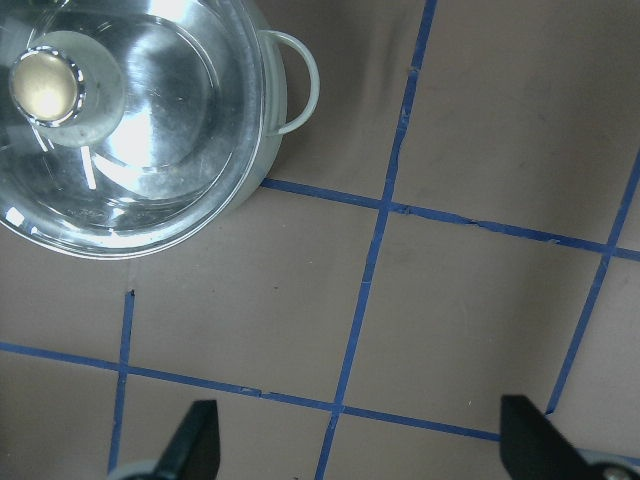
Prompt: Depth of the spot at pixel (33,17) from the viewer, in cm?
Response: 35.6

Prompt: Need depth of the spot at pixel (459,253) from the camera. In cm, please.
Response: 48.0

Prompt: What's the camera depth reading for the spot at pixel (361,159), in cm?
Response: 46.0

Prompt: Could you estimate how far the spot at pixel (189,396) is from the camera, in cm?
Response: 52.7

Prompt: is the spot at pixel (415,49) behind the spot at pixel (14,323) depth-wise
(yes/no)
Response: No

